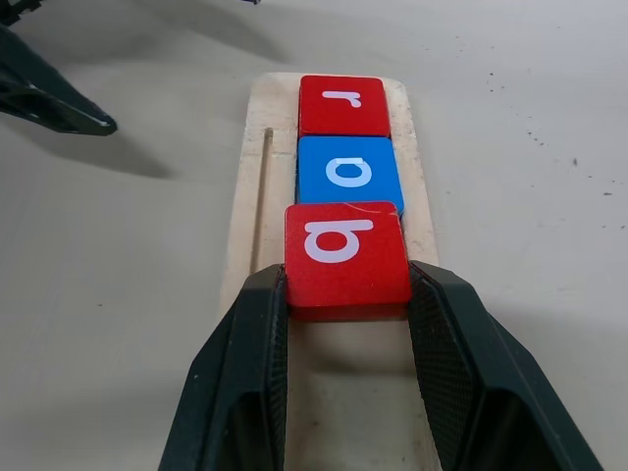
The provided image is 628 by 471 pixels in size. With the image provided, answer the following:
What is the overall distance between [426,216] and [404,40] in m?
0.097

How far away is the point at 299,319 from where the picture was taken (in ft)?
0.319

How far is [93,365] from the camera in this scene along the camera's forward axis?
0.093m

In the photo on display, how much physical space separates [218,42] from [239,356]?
0.484ft

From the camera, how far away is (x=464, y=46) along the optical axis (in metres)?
0.170

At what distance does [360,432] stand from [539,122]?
5.13 inches

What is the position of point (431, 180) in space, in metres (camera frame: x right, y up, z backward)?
(0.041, 0.018, -0.128)

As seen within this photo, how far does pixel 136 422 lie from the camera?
87 mm

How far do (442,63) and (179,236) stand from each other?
0.425 feet

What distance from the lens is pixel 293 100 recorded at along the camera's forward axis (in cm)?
14.1

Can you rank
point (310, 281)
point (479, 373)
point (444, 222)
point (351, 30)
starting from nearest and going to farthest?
point (479, 373) < point (310, 281) < point (444, 222) < point (351, 30)

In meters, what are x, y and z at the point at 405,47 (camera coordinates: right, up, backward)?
(0.042, 0.082, -0.168)

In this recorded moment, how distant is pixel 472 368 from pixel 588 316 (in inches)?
2.55

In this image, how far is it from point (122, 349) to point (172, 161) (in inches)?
2.49

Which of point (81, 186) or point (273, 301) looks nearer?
point (273, 301)

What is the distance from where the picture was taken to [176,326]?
0.325 feet

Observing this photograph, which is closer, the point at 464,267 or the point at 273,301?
the point at 273,301

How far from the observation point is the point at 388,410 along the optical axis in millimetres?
88

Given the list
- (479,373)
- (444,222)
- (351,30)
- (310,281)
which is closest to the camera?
(479,373)

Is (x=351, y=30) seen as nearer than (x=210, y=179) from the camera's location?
No

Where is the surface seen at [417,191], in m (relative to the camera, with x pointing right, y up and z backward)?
(0.034, 0.014, -0.123)

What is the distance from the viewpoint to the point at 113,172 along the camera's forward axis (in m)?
0.126

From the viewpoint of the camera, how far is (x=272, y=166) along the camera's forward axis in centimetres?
12.5
